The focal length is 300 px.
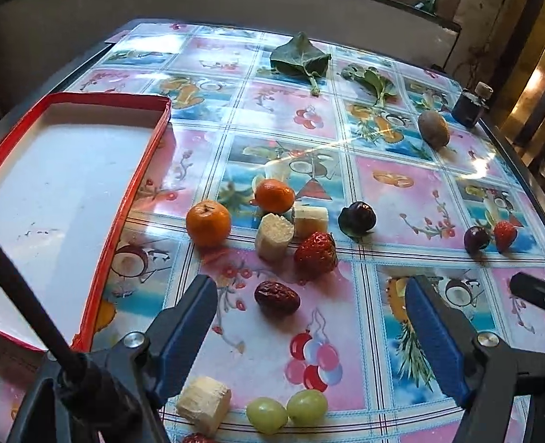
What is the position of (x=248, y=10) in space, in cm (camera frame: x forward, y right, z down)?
(106.3, -13.3, -89.4)

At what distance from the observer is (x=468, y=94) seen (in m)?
0.444

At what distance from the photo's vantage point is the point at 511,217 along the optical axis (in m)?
0.315

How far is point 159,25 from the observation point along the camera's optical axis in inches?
20.62

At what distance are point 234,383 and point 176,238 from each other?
12.2cm

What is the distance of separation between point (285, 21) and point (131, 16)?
728 mm

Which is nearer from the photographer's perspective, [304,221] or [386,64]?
[304,221]

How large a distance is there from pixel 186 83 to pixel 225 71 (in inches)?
2.99

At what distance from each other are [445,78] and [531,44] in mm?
899

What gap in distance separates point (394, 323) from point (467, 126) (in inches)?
17.83

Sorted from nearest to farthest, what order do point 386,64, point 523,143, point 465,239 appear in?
point 465,239
point 386,64
point 523,143

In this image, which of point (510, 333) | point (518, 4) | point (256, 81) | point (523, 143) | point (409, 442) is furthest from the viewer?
point (523, 143)

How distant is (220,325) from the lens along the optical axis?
0.650 ft

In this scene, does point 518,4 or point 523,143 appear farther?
point 523,143

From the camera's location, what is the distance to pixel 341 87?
18.24 inches

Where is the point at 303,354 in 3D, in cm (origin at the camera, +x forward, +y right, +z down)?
(19.1, 1.9, 9.2)

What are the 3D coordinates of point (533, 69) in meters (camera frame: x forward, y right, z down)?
(0.818, 1.134, -0.661)

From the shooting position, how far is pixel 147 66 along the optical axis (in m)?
0.422

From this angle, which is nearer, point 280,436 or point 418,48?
point 280,436

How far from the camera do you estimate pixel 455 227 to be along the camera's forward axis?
28.8 centimetres

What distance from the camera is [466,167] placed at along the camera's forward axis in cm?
36.8

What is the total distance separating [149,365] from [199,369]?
11.9cm

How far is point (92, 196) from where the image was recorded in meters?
0.244
